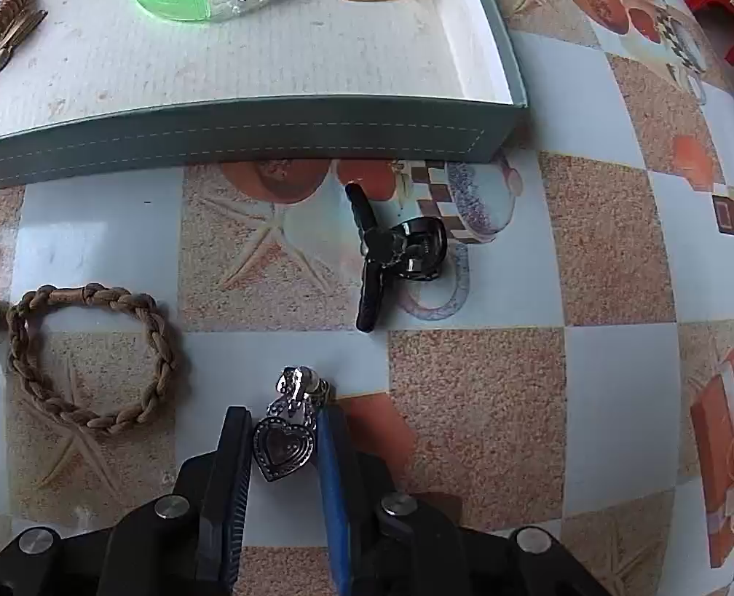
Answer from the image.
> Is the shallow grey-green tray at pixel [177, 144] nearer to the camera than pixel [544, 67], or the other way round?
the shallow grey-green tray at pixel [177, 144]
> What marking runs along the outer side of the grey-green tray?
A pale dashed line resembling stitching runs along its side.
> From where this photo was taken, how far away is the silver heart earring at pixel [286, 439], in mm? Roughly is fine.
roughly 121 millimeters
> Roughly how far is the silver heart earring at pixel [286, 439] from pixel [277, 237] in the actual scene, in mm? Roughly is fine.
roughly 61 millimeters
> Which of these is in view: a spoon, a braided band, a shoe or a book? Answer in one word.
Band
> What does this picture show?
A gripper's jaws are around a small silver heart-shaped trinket on a checkered, seashore-patterned cover, with a braided brown band, a black clip-like item and a shallow tray nearby.
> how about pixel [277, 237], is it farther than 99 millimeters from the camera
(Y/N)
Y
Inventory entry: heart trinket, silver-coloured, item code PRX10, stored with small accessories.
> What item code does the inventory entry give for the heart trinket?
The item code given is PRX10.
